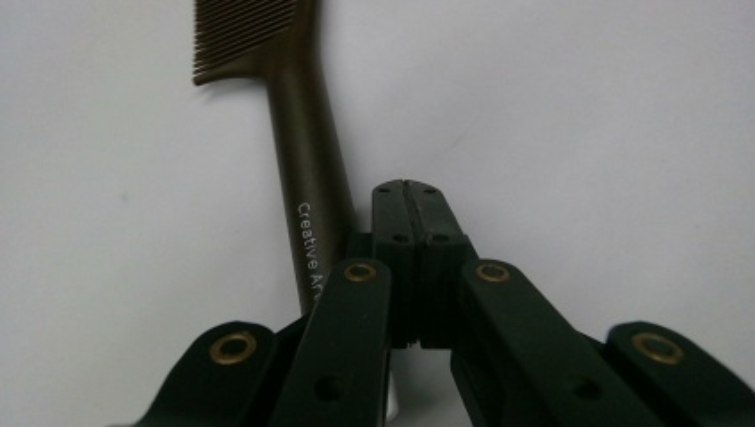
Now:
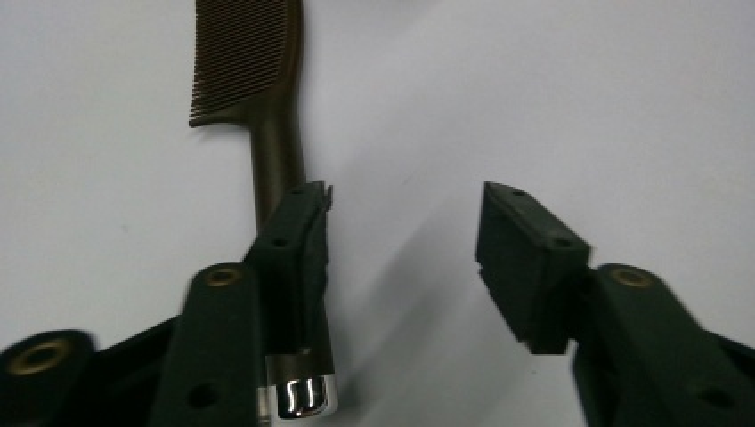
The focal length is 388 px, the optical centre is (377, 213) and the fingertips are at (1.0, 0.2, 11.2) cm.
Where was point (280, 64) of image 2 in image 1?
[295, 3]
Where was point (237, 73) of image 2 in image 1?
[245, 19]
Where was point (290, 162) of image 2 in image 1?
[317, 115]
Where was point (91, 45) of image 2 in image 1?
out of view
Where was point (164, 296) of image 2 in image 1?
[171, 276]
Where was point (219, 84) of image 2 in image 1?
[224, 33]
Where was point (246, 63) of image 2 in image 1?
[254, 5]
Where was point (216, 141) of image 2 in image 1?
[226, 99]
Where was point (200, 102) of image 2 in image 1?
[203, 56]
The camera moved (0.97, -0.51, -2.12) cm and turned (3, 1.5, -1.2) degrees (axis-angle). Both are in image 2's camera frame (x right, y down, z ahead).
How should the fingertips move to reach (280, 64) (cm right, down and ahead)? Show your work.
Match in image 1: (295, 3)
Lens distortion: small
Corrected for the turn = (295, 3) rotated by (-3, -1.5, 1.2) degrees = (291, 26)
Shift in y = 26 - 64 = -38 px
Pixels from centre = 26 - 213 = -187 px
Depth = (focal length × move down - pixels from centre × move ahead) / shift = (388 × (-0.51) - (-187) × (-2.12)) / (-38) = (-197.88 - 396.44) / (-38) = -594.32 / (-38) = 15.6 cm
Right of the camera = (x - centre x) × depth / focal length = (280 - 377) × 15.6 / 388 = -3.9 cm
Down from the camera = (y - centre y) × depth / focal length = (64 - 213) × 15.6 / 388 = -6.0 cm
Offset = (right, down, depth) - fingertips = (-3.9, -6.0, 15.6) - (1.0, 0.2, 11.2) = (-4.9, -6.2, 4.4) cm
Is that point where the fingertips would close? no
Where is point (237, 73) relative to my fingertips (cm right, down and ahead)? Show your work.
Match in image 1: (245, 19)
Lens distortion: small
Corrected for the turn = (245, 19) rotated by (-3, -1.5, 1.2) degrees = (241, 39)
Shift in y = 39 - 73 = -34 px
Pixels from centre = 39 - 213 = -174 px
Depth = (focal length × move down - pixels from centre × move ahead) / shift = (388 × (-0.51) - (-174) × (-2.12)) / (-34) = (-197.88 - 368.88) / (-34) = -566.76 / (-34) = 16.7 cm
Right of the camera = (x - centre x) × depth / focal length = (237 - 377) × 16.7 / 388 = -6.0 cm
Down from the camera = (y - centre y) × depth / focal length = (73 - 213) × 16.7 / 388 = -6.0 cm
Offset = (right, down, depth) - fingertips = (-6.0, -6.0, 16.7) - (1.0, 0.2, 11.2) = (-7.0, -6.2, 5.5) cm
Is that point where the fingertips would close? no
